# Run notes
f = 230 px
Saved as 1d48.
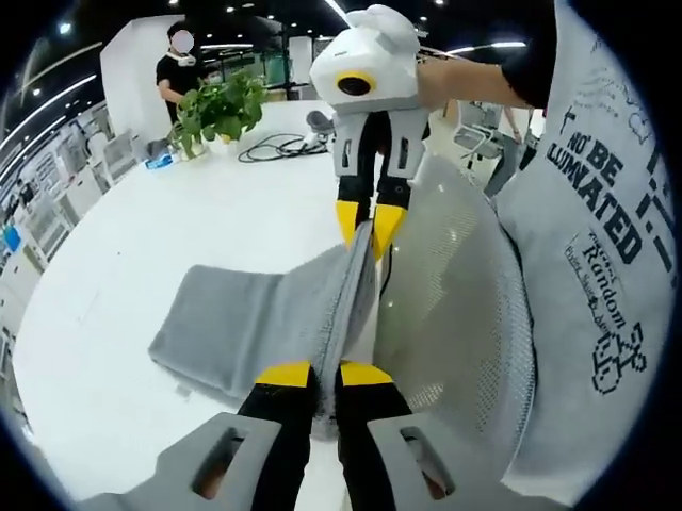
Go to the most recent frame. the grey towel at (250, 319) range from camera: 11.0 inches
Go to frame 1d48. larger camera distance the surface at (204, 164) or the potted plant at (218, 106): The surface at (204, 164)
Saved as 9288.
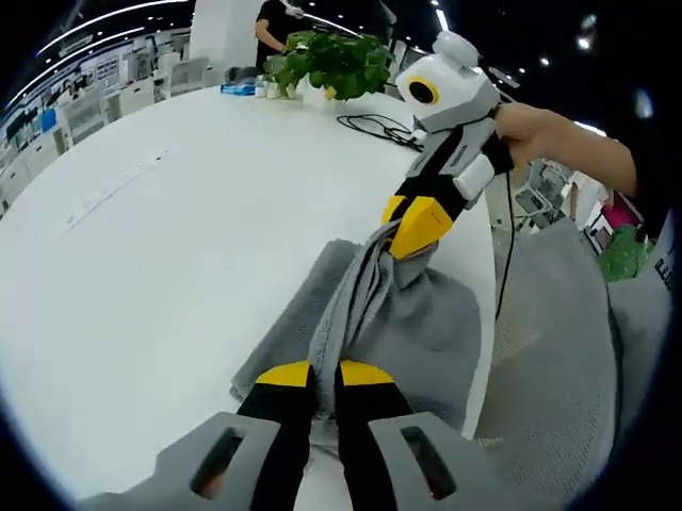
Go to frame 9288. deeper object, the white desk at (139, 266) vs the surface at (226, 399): The white desk at (139, 266)
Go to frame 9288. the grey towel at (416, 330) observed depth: 6.6 inches
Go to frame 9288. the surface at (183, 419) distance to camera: 4.2 inches
